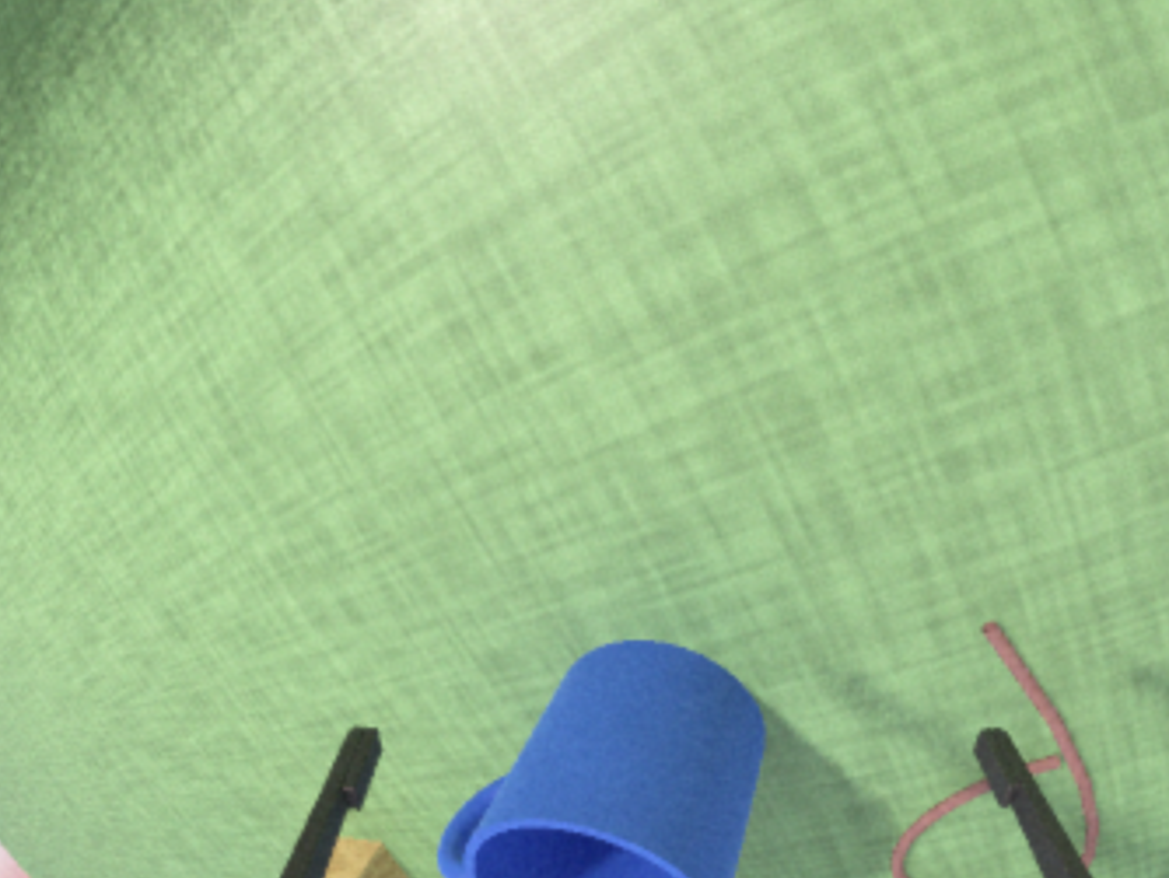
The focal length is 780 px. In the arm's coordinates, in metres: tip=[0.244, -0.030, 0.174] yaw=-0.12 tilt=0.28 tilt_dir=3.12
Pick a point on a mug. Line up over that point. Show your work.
Mug: at (635, 781)
Going straight down, the gripper lands at: (768, 490)
Gap right in the picture ≈ -0.020 m
Gap up in the picture ≈ -0.059 m
Picture right, in the arm's axes = (cos(yaw), sin(yaw)) = (cos(-0.12), sin(-0.12)) = (0.993, -0.120)
Picture up, in the arm's axes = (-sin(yaw), cos(yaw)) = (0.120, 0.993)
Move = gap right × picture right + gap up × picture up = -0.020 × (0.993, -0.120) + (-0.059) × (0.120, 0.993) = (-0.027, -0.056) m
Target = tip + move = (0.244, -0.030) + (-0.027, -0.056) = (0.217, -0.086) m
Length of the move = √((-0.027)² + (-0.056)²) = 0.062 m
Lined up before moving (within 0.02 m)? 0.062 ≥ 0.02, so no
